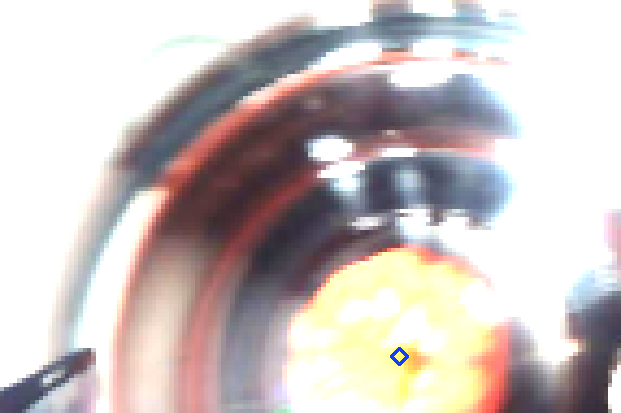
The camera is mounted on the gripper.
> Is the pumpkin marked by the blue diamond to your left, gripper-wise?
nope
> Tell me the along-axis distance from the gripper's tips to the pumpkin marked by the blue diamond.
4 inches
